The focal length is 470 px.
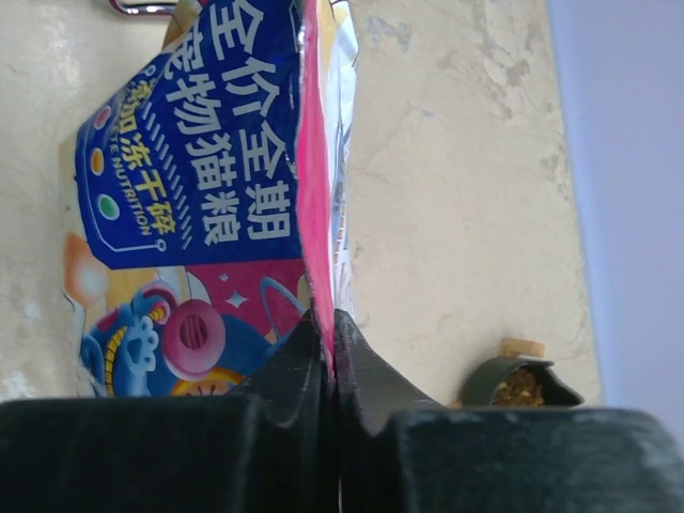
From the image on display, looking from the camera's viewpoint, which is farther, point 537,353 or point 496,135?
point 496,135

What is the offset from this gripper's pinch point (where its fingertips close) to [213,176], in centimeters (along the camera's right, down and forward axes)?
(-4.2, -5.7, 2.1)

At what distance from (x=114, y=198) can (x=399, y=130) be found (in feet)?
1.11

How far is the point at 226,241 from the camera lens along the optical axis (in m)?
0.17

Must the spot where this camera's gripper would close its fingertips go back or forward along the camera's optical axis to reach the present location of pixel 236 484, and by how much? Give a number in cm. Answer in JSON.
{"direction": "back", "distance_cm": 11.7}

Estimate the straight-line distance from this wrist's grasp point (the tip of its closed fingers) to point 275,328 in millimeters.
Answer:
23

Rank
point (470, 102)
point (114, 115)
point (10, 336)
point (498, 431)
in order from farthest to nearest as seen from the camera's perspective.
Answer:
point (470, 102), point (10, 336), point (114, 115), point (498, 431)

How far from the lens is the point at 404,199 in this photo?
48.4 cm

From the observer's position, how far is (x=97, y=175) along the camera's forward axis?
0.662ft

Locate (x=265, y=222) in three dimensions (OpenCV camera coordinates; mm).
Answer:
(-26, -12, 160)

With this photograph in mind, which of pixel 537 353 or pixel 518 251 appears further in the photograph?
pixel 518 251

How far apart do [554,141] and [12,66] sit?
58.6cm

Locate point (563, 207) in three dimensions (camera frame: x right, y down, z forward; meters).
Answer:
(0.294, -0.064, 0.621)

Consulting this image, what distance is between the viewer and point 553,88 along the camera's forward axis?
60.9cm

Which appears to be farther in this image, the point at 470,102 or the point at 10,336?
the point at 470,102

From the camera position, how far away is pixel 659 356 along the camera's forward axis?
0.62 metres

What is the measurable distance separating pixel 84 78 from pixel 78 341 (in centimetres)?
20.7

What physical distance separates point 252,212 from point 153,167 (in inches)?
2.06

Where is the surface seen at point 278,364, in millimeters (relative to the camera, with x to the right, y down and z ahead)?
(-13, 22, 95)

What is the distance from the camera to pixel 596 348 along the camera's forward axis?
2.179 ft

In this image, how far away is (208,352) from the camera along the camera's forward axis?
0.18 meters

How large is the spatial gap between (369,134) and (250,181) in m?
0.32

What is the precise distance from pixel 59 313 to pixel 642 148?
65.5 centimetres

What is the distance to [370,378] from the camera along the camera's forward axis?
88 millimetres

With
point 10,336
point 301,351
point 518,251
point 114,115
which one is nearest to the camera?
point 301,351

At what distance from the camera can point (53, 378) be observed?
0.32 meters

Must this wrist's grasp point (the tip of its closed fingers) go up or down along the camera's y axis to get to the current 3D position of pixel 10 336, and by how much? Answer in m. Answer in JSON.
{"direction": "down", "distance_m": 0.026}
